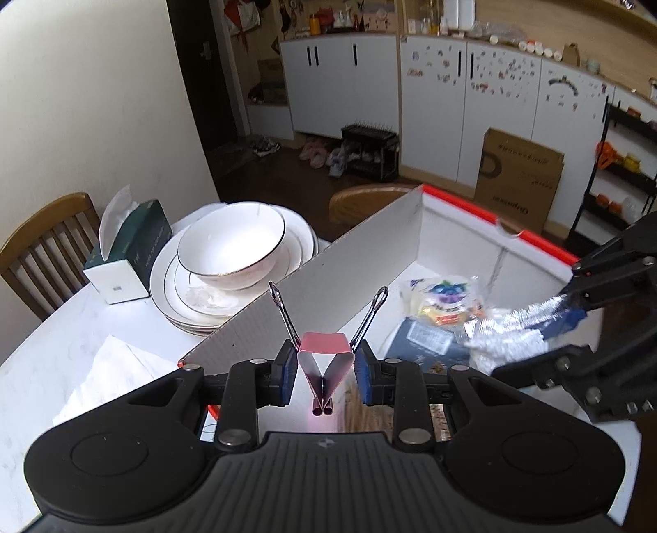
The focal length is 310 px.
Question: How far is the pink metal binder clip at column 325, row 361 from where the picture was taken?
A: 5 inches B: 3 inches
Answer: A

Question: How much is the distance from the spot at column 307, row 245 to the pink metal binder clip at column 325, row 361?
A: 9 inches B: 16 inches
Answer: A

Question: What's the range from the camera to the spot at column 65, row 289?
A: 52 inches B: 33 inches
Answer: B

